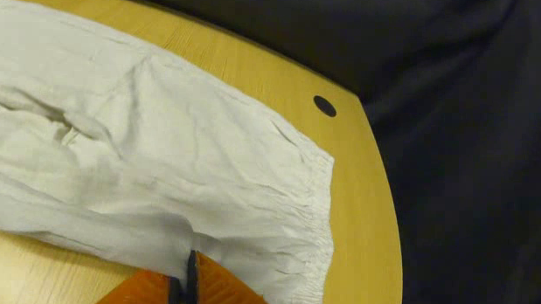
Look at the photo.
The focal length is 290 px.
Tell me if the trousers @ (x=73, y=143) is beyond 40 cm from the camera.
no

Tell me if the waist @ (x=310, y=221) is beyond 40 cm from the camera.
no

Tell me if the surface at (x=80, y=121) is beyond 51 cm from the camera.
no

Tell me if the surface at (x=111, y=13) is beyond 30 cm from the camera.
yes

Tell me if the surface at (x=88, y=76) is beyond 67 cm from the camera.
no

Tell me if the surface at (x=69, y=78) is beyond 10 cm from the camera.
yes

